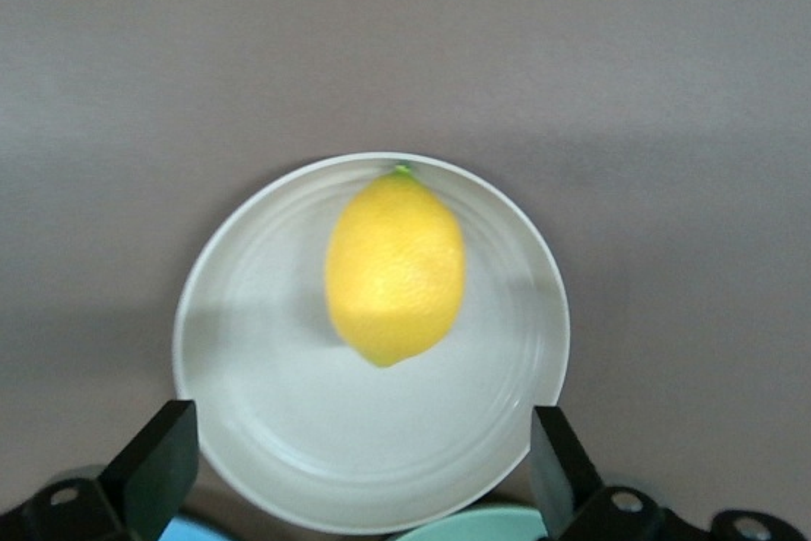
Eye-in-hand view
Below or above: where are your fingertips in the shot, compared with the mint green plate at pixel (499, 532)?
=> The fingertips appear above the mint green plate at pixel (499, 532) in the shot.
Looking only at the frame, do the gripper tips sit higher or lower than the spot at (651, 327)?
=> The gripper tips are lower in the frame.
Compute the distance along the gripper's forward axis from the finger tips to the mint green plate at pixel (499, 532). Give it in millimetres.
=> Around 139 mm forward.
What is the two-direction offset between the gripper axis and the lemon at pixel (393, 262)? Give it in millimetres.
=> It's 7 mm right and 38 mm up in the gripper's frame.
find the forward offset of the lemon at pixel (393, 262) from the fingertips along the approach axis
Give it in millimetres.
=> The lemon at pixel (393, 262) is 72 mm ahead.
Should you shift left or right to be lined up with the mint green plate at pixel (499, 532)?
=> right
